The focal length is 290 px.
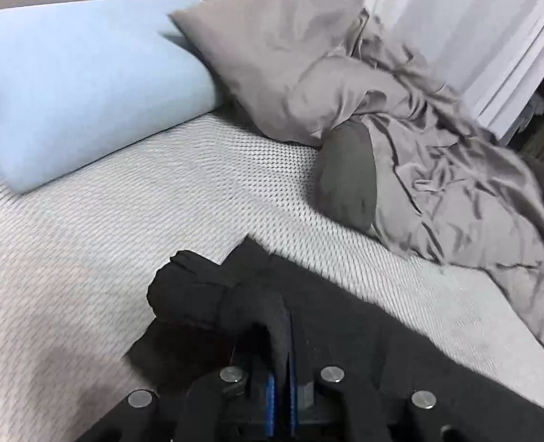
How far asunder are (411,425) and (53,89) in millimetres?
402

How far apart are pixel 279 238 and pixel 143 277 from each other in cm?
17.2

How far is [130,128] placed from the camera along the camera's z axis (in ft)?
1.164

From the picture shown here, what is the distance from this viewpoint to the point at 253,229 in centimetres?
35.5

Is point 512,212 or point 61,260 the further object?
point 512,212

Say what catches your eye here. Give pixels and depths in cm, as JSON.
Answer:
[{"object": "wide bed", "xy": [51, 250], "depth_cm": 22.2}, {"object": "rumpled grey duvet", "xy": [458, 169], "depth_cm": 55.9}]

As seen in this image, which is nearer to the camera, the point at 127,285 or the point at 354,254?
the point at 127,285

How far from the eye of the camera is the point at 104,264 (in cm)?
24.3

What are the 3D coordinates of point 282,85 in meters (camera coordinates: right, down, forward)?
(0.016, -0.230, 0.461)

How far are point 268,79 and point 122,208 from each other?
1.050ft

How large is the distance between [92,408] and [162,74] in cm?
41.1

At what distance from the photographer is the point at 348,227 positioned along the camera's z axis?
1.456 feet

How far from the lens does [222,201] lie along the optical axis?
1.218 feet

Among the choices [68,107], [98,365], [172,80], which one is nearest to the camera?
[98,365]

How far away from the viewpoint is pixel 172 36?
40.6 cm

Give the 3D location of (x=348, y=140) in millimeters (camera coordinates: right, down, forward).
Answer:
(123, -133, 454)

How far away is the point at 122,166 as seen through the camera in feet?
1.098

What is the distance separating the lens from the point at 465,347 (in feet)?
1.183
